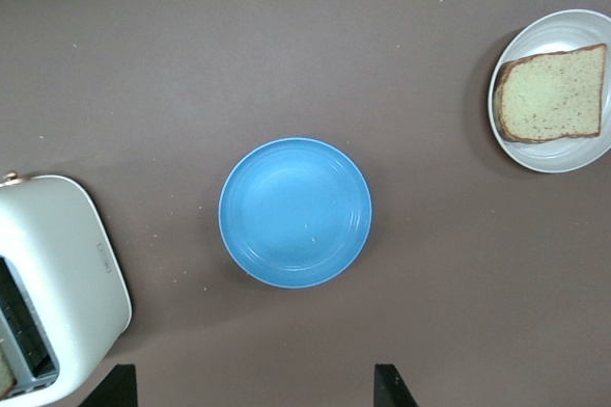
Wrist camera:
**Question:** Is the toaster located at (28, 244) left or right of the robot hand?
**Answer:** Left

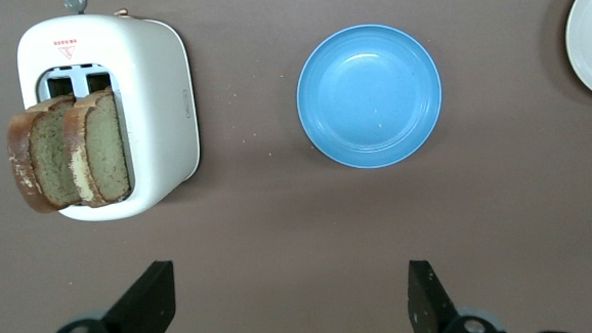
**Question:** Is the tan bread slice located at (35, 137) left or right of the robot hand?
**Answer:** Left

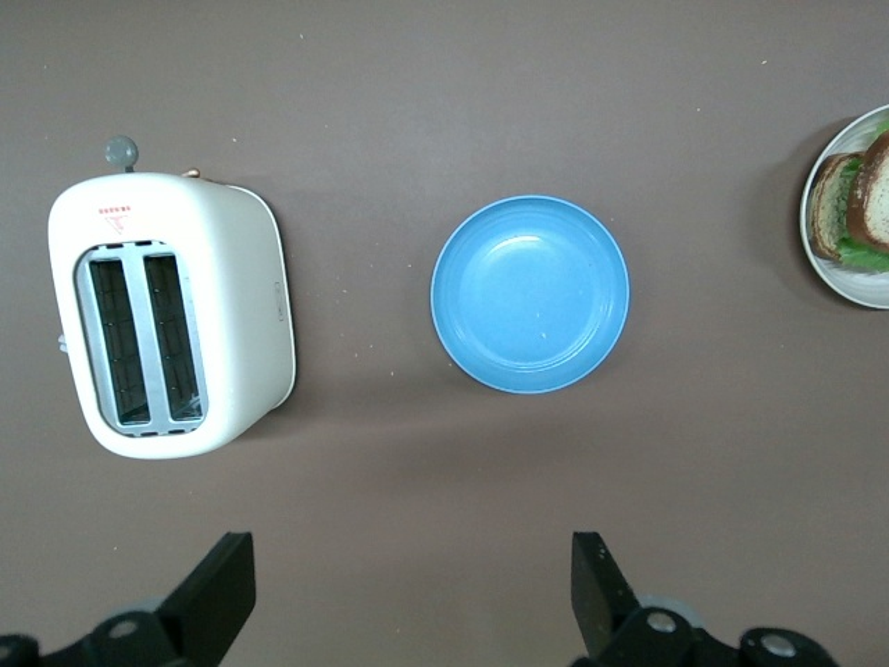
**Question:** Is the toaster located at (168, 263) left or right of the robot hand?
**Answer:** Left

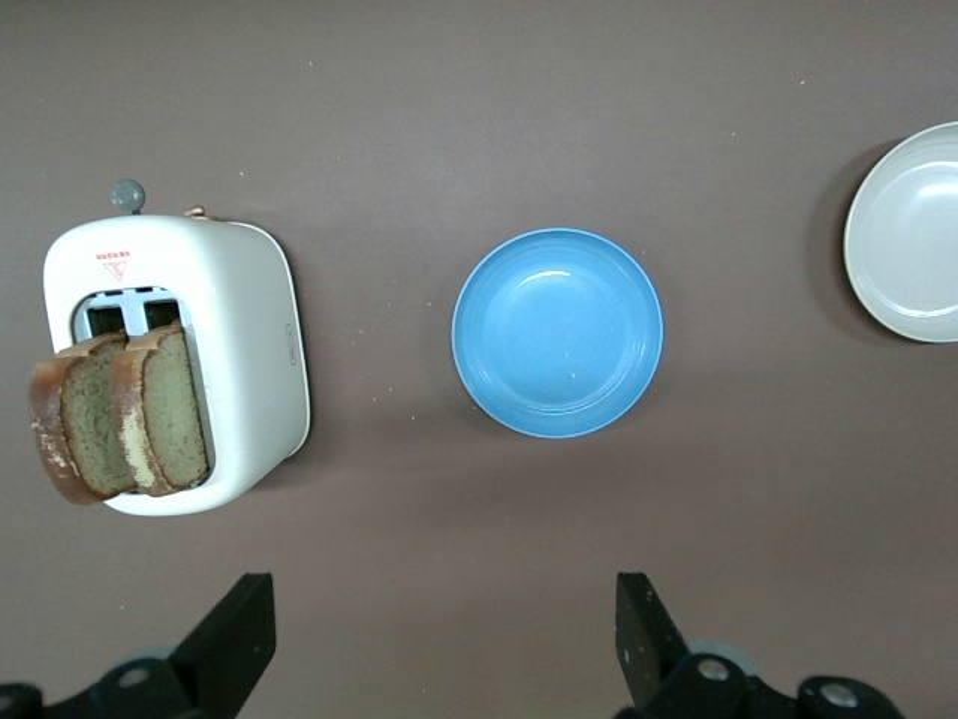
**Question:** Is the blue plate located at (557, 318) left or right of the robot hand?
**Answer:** Right

